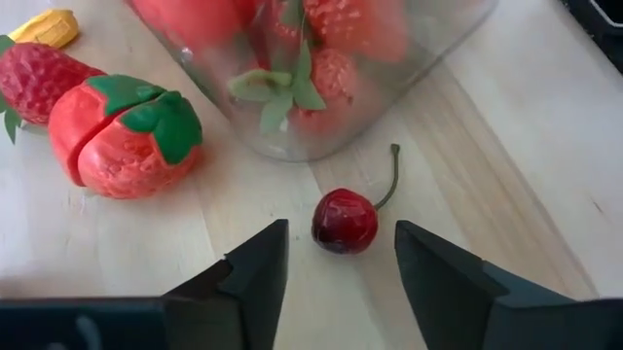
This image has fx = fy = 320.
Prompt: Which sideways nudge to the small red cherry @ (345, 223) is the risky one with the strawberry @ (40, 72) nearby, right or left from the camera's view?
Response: left

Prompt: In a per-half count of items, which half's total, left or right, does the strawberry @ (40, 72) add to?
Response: left

